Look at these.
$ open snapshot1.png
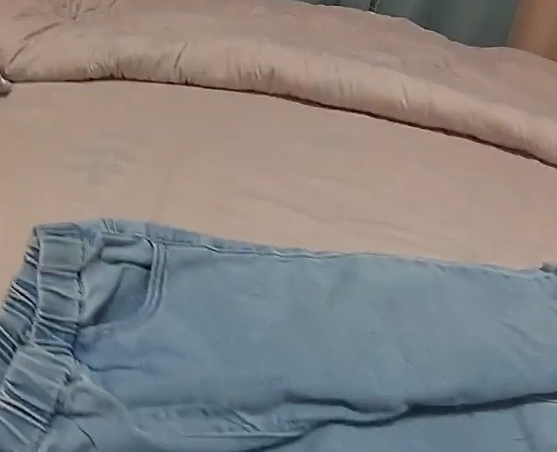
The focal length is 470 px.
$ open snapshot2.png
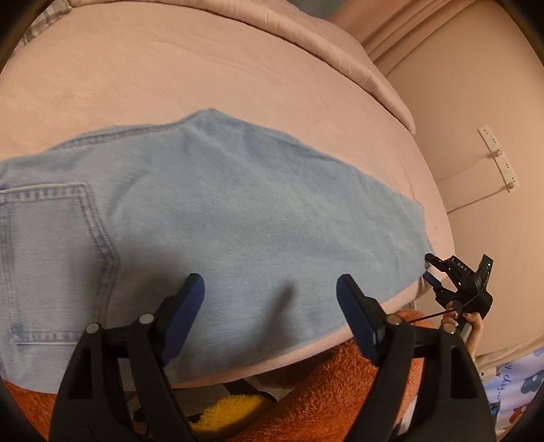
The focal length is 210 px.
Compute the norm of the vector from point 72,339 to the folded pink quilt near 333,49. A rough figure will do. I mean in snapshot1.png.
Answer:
66 cm
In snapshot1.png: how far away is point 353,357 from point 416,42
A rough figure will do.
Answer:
93 cm
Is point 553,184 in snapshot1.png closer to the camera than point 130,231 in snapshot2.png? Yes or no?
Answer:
no
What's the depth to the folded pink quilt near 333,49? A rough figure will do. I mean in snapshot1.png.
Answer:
75 cm
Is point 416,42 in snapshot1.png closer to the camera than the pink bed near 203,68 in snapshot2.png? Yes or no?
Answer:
no
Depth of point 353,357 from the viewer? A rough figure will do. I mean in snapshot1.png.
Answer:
25 cm
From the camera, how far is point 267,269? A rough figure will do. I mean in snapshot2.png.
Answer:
14 cm
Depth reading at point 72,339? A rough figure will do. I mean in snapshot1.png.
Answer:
23 cm
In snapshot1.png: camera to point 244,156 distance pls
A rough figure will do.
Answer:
49 cm
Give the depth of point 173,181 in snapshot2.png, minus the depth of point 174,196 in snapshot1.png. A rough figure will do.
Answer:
-27 cm
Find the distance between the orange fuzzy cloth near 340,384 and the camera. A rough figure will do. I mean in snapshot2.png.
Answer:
20 cm
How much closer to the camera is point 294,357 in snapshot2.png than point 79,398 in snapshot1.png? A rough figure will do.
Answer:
5 cm
